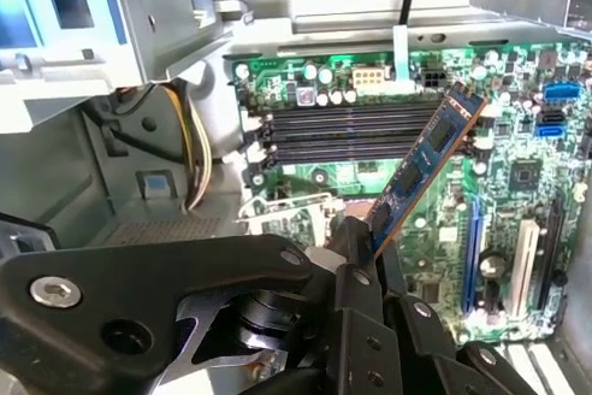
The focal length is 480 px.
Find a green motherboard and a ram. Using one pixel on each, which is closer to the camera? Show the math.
Green motherboard: at (502, 206), depth ~ 35.3 cm
Ram: at (424, 169), depth ~ 13.4 cm
Depths: 13.4 < 35.3
Closer to the camera: ram
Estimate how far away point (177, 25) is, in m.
0.203
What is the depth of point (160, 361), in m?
0.071
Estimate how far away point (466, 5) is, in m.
0.295
